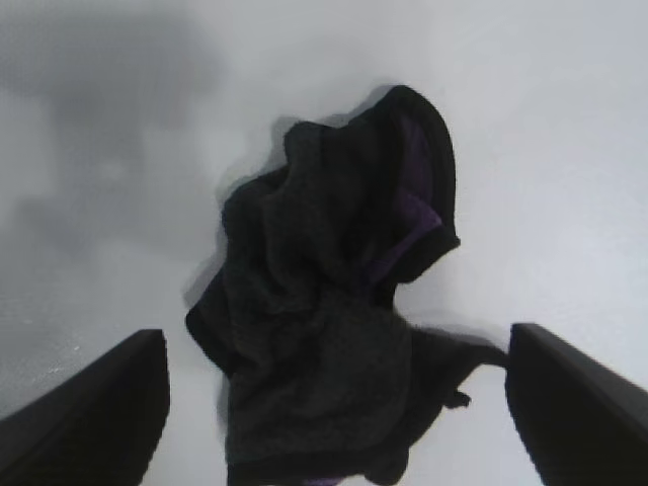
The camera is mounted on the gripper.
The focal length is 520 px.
The 3D distance between the point at <84, 195> and the point at <339, 437> comes to 12 centimeters.
The distance between the lens and the point at <532, 134> is 18 centimeters.
The point at <84, 195> lies at roughly 19 centimeters from the camera.
The point at <368, 60> appears at a camera distance of 18 centimeters.
The distance between the lens and the point at <112, 125> is 19 centimeters.
The distance between the lens and the point at <188, 335> is 19 centimeters.
The point at <339, 437> sits 17 centimeters from the camera.
In the real scene, the point at <188, 335> and the point at <368, 60> are separated by 12 centimeters, point to point.
